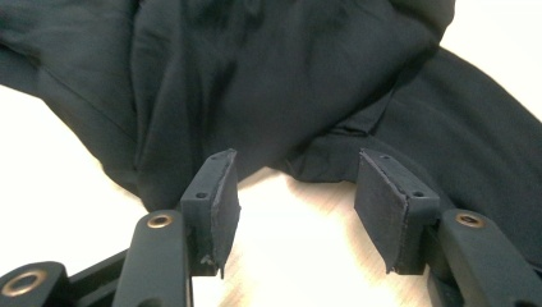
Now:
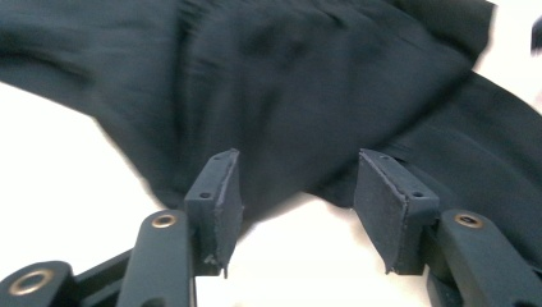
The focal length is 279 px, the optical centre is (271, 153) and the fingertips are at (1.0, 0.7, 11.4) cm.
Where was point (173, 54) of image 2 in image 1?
[124, 29]
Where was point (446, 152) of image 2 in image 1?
[407, 124]
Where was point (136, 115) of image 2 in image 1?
[86, 94]
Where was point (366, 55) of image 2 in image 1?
[324, 27]
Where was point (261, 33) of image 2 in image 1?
[209, 3]
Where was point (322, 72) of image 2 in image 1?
[278, 44]
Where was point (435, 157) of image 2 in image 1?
[396, 129]
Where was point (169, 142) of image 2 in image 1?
[124, 122]
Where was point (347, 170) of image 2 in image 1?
[309, 144]
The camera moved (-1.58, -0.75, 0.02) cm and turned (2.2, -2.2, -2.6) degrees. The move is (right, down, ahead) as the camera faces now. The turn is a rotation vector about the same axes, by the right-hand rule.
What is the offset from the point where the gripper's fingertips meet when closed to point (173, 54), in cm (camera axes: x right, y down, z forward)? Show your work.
Same point in image 1: (124, 29)
Lens distortion: small
With the camera's turn undone = (124, 29) rotated by (-2.2, 2.2, 2.6) degrees = (145, 38)
Parallax in x = 145 - 173 = -28 px
Pixels from centre = 145 - 271 = -126 px
Depth = (focal length · move right - pixels from centre · move ahead) / parallax = (279 · (-1.58) - (-126) · 0.02) / (-28) = (-440.82 - (-2.52)) / (-28) = -438.3 / (-28) = 15.7 cm
Right of the camera = (x - centre x) · depth / focal length = (173 - 271) · 15.7 / 279 = -5.5 cm
Down from the camera = (y - centre y) · depth / focal length = (54 - 153) · 15.7 / 279 = -5.6 cm
Offset = (right, down, depth) - fingertips = (-5.5, -5.6, 15.7) - (1.0, 0.7, 11.4) = (-6.5, -6.3, 4.3) cm
Is that point where the fingertips would close? no
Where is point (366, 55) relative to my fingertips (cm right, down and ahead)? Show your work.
Same point in image 1: (324, 27)
Lens distortion: small
With the camera's turn undone = (324, 27) rotated by (-2.2, 2.2, 2.6) degrees = (340, 41)
Parallax in x = 340 - 366 = -26 px
Pixels from centre = 340 - 271 = 69 px
Depth = (focal length · move right - pixels from centre · move ahead) / parallax = (279 · (-1.58) - 69 · 0.02) / (-26) = (-440.82 - 1.38) / (-26) = -442.2 / (-26) = 17.0 cm
Right of the camera = (x - centre x) · depth / focal length = (366 - 271) · 17.0 / 279 = 5.8 cm
Down from the camera = (y - centre y) · depth / focal length = (55 - 153) · 17.0 / 279 = -6.0 cm
Offset = (right, down, depth) - fingertips = (5.8, -6.0, 17.0) - (1.0, 0.7, 11.4) = (4.8, -6.7, 5.6) cm
Is that point where the fingertips would close? no
